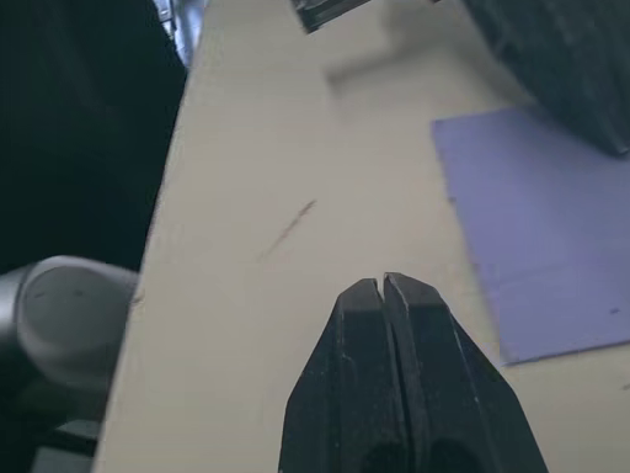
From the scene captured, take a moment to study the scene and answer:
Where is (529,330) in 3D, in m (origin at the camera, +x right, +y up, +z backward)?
(0.048, -0.021, -0.106)

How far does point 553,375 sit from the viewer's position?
0.327ft

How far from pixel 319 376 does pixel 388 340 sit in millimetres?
11

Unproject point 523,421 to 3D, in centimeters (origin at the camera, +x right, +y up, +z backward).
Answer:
(2.7, -2.4, -6.1)

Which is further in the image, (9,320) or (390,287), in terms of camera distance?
(9,320)

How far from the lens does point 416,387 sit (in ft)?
0.21

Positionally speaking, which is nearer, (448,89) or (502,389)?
(502,389)

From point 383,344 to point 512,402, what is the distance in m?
0.02

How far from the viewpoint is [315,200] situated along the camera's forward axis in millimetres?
151

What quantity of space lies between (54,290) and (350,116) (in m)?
0.20

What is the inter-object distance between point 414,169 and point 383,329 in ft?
0.27

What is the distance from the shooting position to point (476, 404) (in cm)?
6.1

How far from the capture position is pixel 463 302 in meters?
0.12

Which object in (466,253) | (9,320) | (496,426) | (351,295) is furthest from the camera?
(9,320)

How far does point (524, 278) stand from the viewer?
4.46 inches

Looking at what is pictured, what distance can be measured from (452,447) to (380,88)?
140mm

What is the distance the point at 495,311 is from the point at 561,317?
0.57 inches

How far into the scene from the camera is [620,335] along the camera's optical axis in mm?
100

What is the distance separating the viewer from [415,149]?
0.15 metres

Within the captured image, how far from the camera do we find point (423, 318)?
7.3 cm

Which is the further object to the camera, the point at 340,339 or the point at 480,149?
the point at 480,149

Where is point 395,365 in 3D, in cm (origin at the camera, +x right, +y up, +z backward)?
(1.1, -1.8, -6.7)

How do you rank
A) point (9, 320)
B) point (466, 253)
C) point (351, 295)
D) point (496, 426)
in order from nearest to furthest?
point (496, 426), point (351, 295), point (466, 253), point (9, 320)
